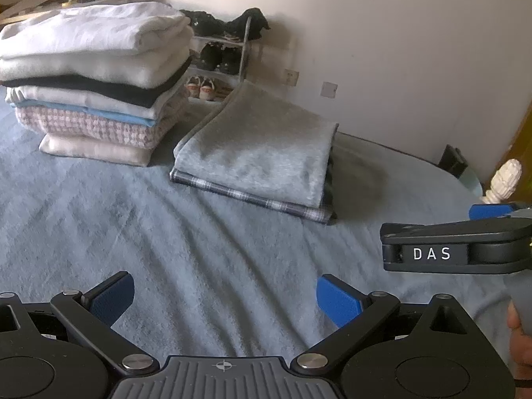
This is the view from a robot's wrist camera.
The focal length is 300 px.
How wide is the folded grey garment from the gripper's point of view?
18.8 cm.
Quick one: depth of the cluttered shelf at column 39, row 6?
99.2 cm.
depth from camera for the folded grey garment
43.2 cm.
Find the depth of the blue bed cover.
36.7 cm.
